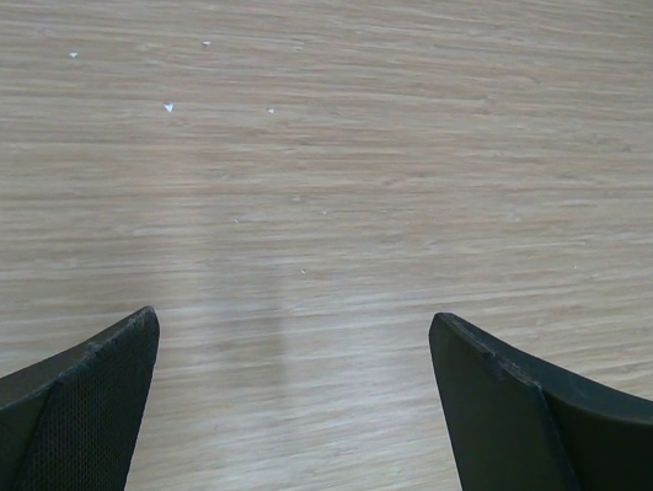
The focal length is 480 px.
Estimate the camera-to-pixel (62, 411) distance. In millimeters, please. 85mm or so.
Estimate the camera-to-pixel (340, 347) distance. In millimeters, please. 309mm or so.
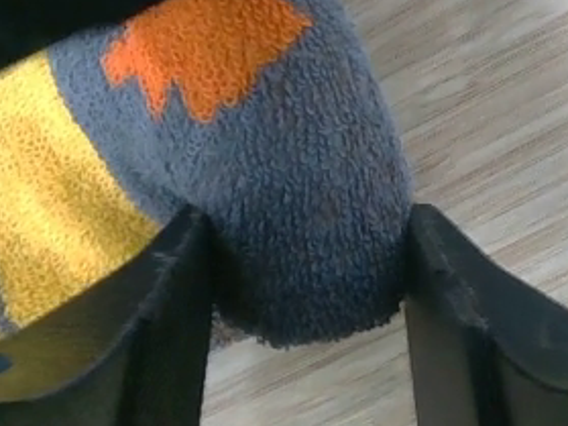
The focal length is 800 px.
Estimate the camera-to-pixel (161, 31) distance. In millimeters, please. 122mm or so.
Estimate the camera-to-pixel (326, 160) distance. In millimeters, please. 124mm or so.
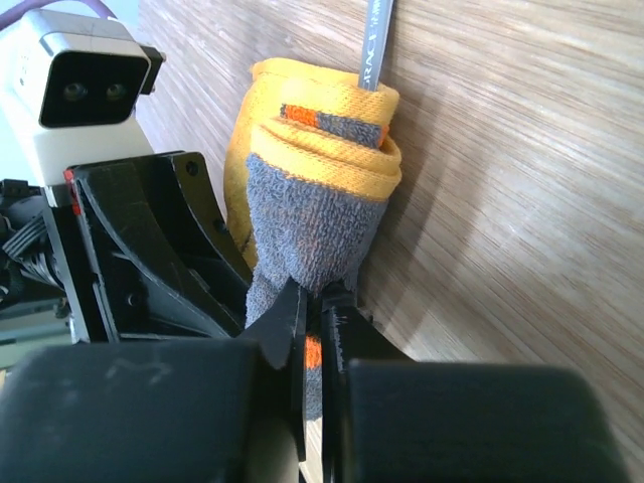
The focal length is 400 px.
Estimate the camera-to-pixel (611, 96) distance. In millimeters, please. 87mm or so.
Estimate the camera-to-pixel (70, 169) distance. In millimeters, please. 166mm or so.
